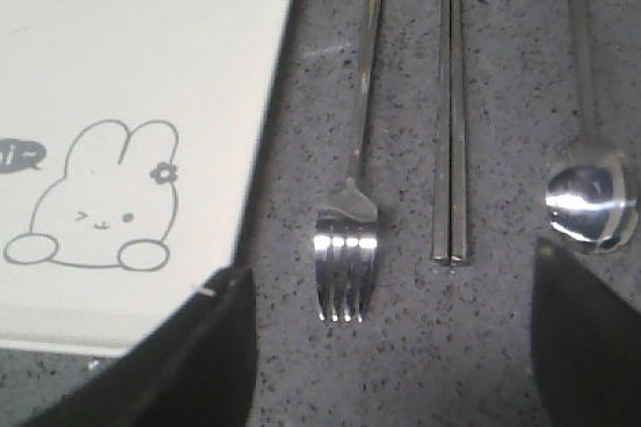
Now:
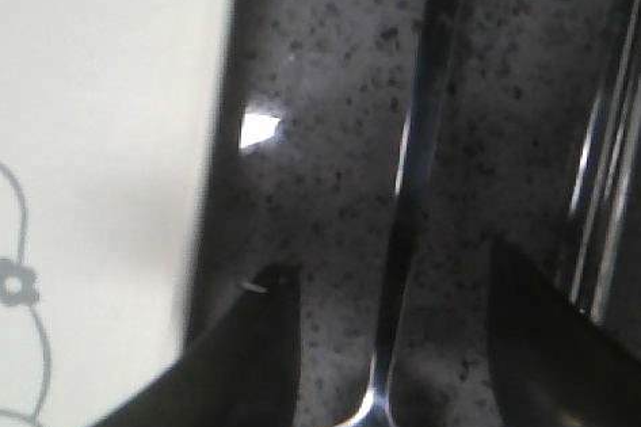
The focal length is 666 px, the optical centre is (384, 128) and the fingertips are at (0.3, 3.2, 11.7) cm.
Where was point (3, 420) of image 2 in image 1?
[143, 245]
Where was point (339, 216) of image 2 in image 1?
[329, 131]
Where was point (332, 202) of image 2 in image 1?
[325, 127]
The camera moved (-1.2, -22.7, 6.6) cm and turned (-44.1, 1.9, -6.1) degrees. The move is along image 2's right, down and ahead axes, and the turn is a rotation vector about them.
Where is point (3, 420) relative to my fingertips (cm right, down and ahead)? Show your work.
Same point in image 1: (143, 245)
Lens distortion: small
Corrected for the turn = (143, 245) rotated by (44.1, -1.9, 6.1) degrees = (82, -363)
Disparity in y = -363 − 420 = -783 px
Pixels from centre = -363 − 128 = -491 px
Depth = (focal length × move down − pixels from centre × move ahead) ÷ disparity = (666 × (-22.7) − (-491) × 6.6) ÷ (-783) = (-15118.2 − (-3240.6)) ÷ (-783) = -11877.6 ÷ (-783) = 15.2 cm
Right of the camera = (x − centre x) × depth ÷ focal length = (3 − 384) × 15.2 ÷ 666 = -8.7 cm
Down from the camera = (y − centre y) × depth ÷ focal length = (420 − 128) × 15.2 ÷ 666 = 6.7 cm
From the fingertips = (right, down, depth) − fingertips = (-8.7, 6.7, 15.2) − (0.3, 3.2, 11.7) = (-9.0, 3.5, 3.5) cm
Would the fingertips close on that exact spot? no
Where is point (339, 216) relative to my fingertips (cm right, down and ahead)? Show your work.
Same point in image 1: (329, 131)
Lens distortion: small
Corrected for the turn = (329, 131) rotated by (44.1, -1.9, 6.1) degrees = (316, -524)
Disparity in y = -524 − 216 = -740 px
Pixels from centre = -524 − 128 = -652 px
Depth = (focal length × move down − pixels from centre × move ahead) ÷ disparity = (666 × (-22.7) − (-652) × 6.6) ÷ (-740) = (-15118.2 − (-4303.2)) ÷ (-740) = -10815 ÷ (-740) = 14.6 cm
Right of the camera = (x − centre x) × depth ÷ focal length = (339 − 384) × 14.6 ÷ 666 = -1.0 cm
Down from the camera = (y − centre y) × depth ÷ focal length = (216 − 128) × 14.6 ÷ 666 = 1.9 cm
From the fingertips = (right, down, depth) − fingertips = (-1.0, 1.9, 14.6) − (0.3, 3.2, 11.7) = (-1.3, -1.3, 2.9) cm
Would the fingertips close on that exact spot? no
